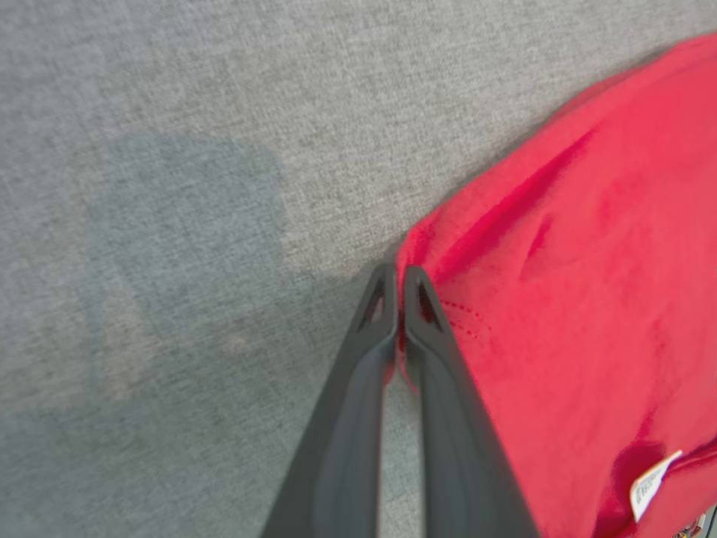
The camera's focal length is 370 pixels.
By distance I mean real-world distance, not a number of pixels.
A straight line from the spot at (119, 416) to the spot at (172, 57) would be 8.8 centimeters long.
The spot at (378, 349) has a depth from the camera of 7.6 centimeters.
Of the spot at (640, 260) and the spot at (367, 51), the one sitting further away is the spot at (640, 260).
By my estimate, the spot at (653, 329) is 13.6 centimeters from the camera.
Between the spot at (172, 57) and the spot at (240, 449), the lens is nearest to the spot at (172, 57).
